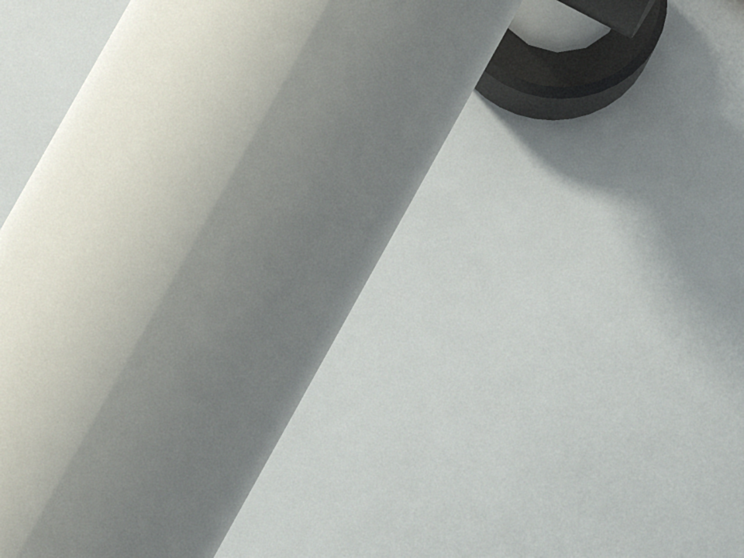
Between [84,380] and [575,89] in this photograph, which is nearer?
[84,380]

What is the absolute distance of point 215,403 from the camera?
0.622ft

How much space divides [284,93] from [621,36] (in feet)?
1.298

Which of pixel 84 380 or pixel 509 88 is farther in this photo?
pixel 509 88

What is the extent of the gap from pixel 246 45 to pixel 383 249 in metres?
0.044

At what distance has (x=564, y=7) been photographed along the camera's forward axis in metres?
0.508

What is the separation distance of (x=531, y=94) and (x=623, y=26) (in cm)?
8.0

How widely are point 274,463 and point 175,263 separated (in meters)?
0.370

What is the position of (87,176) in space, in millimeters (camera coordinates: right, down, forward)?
(-44, -16, 189)

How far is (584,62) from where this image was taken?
21.60 inches

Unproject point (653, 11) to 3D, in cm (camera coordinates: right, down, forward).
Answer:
(12.8, -12.1, 55.4)

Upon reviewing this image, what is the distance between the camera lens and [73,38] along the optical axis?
23.29 inches

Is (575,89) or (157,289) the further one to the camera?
(575,89)

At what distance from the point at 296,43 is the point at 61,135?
0.044 metres

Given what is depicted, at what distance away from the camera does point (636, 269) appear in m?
0.563

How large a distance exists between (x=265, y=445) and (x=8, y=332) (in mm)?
46

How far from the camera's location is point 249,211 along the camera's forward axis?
18.6 cm

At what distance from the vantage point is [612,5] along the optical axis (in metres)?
0.465

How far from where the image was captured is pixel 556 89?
1.794 ft

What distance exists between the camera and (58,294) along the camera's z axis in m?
0.185

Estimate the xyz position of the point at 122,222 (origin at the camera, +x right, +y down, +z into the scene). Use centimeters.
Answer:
(-3.8, -0.8, 18.5)
